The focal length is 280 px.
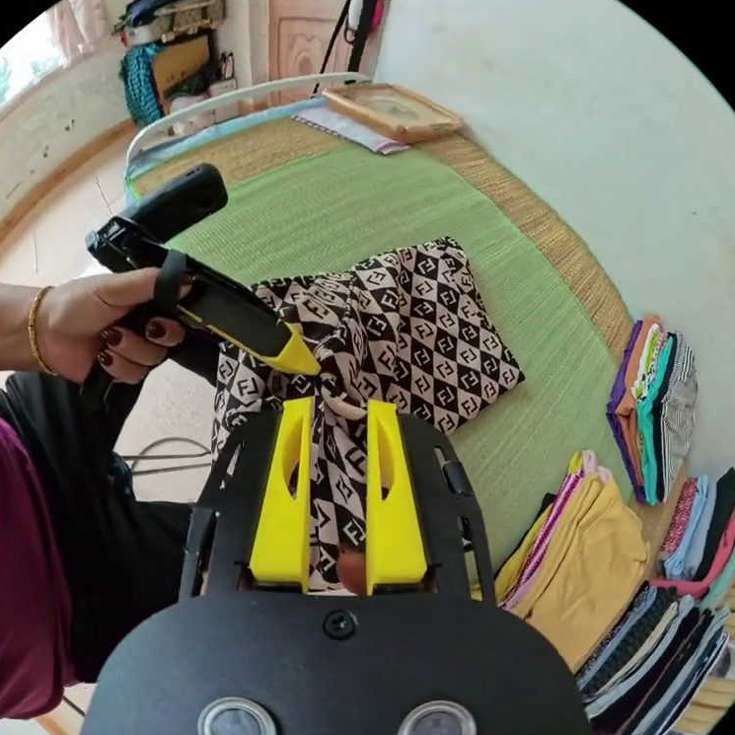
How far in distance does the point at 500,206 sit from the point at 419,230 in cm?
35.1

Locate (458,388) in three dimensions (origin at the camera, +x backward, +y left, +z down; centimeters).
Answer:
(-47.2, -15.7, 3.3)

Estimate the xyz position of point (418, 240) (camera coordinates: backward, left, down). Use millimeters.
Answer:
(-637, -124, -304)

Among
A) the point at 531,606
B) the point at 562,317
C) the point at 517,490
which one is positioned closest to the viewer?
the point at 531,606

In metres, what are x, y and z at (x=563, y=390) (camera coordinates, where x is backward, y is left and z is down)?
(-0.562, -0.454, 0.035)

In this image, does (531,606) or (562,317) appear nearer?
(531,606)

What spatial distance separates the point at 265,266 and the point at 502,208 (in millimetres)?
723

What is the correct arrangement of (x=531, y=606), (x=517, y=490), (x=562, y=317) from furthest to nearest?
1. (x=562, y=317)
2. (x=517, y=490)
3. (x=531, y=606)

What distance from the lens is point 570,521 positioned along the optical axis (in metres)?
0.36

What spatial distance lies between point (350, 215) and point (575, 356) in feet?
2.12

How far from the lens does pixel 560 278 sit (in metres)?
0.69

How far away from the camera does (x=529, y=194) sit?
84.0 cm

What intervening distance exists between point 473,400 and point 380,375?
0.591 feet

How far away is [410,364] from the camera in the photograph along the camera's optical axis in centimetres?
45.2

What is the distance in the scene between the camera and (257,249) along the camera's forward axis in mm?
569

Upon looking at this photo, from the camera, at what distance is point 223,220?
57.5cm

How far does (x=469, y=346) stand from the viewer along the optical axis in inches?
19.77

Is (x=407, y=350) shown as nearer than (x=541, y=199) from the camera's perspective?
Yes

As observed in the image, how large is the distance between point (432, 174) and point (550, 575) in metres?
1.02

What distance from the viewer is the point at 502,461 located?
0.48 m

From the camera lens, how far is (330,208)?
642mm

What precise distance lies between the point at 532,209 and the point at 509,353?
2.161 feet
